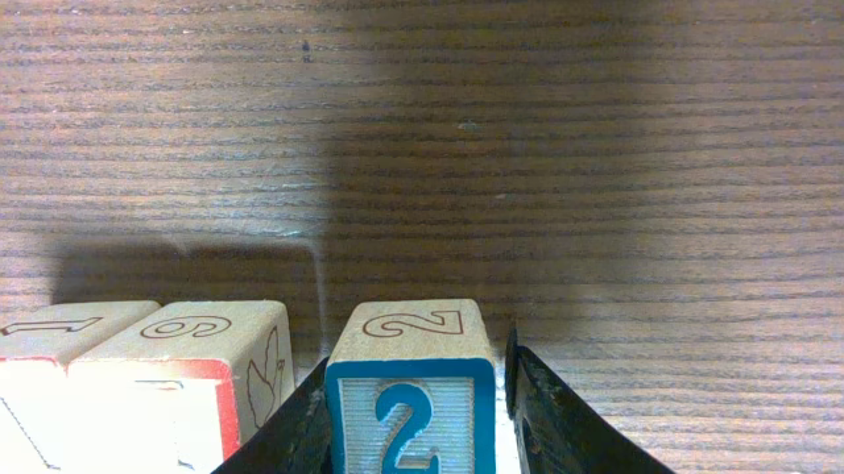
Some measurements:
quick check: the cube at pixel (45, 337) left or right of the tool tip Left
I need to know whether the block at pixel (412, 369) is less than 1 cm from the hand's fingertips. No
